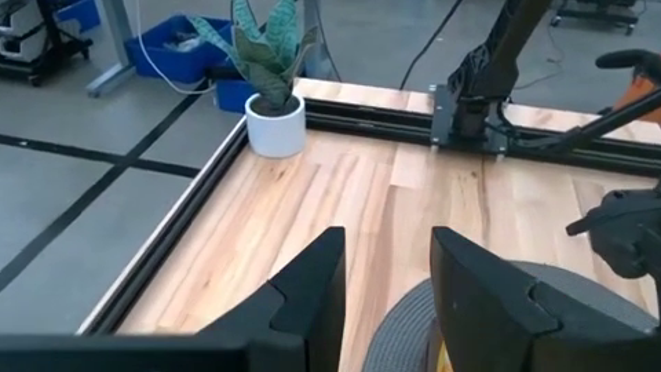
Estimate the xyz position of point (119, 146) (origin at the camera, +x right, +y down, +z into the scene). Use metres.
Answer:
(-1.051, -0.197, 2.253)

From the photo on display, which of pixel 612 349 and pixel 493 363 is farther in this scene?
pixel 493 363

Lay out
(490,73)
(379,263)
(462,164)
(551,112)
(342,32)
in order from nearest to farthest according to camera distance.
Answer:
(379,263) → (490,73) → (462,164) → (551,112) → (342,32)

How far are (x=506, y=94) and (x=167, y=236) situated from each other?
1.706 ft

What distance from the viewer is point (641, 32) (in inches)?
134.74

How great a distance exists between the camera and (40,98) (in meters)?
2.62

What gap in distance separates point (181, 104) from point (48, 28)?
102.8cm

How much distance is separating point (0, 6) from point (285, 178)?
2.69 m

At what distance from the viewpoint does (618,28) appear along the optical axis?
3.50m

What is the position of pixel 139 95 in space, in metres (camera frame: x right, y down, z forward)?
(-1.125, -0.535, 2.660)

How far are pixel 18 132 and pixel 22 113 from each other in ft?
0.68

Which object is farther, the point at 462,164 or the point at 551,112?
the point at 551,112

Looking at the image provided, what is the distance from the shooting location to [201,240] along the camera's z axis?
58.9 cm

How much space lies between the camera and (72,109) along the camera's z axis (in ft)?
8.30

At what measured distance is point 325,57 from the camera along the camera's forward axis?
252.9cm

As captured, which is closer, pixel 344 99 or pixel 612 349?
pixel 612 349

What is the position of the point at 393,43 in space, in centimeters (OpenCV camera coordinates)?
(47.5, -107.6, 330.9)

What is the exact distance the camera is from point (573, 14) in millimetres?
3599

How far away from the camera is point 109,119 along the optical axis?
2452mm

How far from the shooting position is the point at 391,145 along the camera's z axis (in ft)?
2.48

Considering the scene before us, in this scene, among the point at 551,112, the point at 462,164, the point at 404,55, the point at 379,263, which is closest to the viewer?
the point at 379,263

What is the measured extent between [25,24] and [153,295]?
9.237ft

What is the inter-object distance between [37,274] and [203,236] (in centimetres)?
138.3
